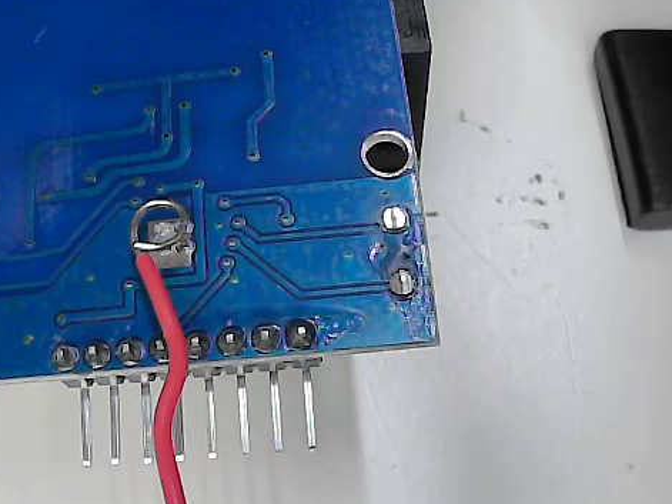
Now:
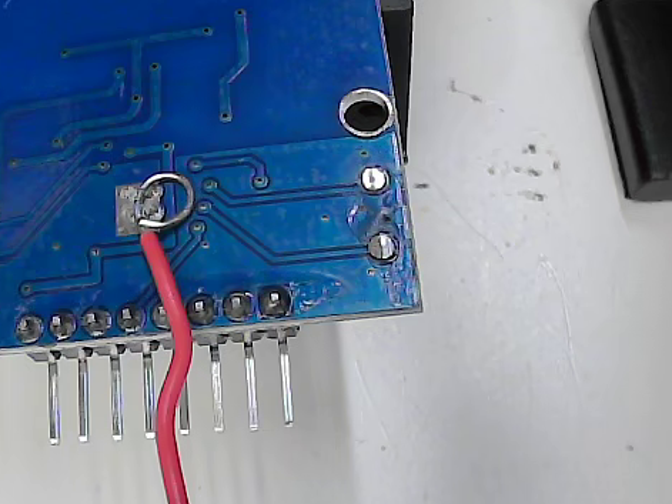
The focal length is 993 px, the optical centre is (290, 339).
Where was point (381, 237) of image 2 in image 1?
[401, 274]
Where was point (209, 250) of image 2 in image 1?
[237, 285]
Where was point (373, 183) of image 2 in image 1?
[394, 222]
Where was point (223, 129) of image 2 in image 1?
[250, 167]
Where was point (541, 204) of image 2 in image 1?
[546, 233]
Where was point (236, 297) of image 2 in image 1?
[264, 330]
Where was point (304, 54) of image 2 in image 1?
[328, 96]
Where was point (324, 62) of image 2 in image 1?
[347, 103]
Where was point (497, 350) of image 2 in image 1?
[503, 374]
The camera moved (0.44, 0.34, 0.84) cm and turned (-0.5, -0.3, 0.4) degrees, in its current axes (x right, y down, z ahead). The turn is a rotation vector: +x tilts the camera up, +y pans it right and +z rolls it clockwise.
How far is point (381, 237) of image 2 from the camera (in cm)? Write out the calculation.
Same point in image 1: (401, 274)
Lens distortion: small
With the camera's turn undone = (401, 274) rotated by (0.5, 0.3, -0.4) degrees = (406, 264)
Disparity in y = 264 - 237 = 27 px
Pixels from centre = 264 - 339 = -75 px
Depth = (focal length * move down - pixels from centre * move ahead) / disparity = (993 * 0.34 - (-75) * 0.84) / 27 = (337.62 - (-63)) / 27 = 400.62 / 27 = 14.8 cm
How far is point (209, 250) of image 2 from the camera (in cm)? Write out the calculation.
Same point in image 1: (237, 285)
Lens distortion: small
With the camera's turn undone = (237, 285) rotated by (0.5, 0.3, -0.4) degrees = (242, 277)
Disparity in x = 242 - 209 = 33 px
Pixels from centre = 242 - 290 = -48 px
Depth = (focal length * move right - pixels from centre * move ahead) / disparity = (993 * 0.44 - (-48) * 0.84) / 33 = (436.92 - (-40.32)) / 33 = 477.24 / 33 = 14.5 cm
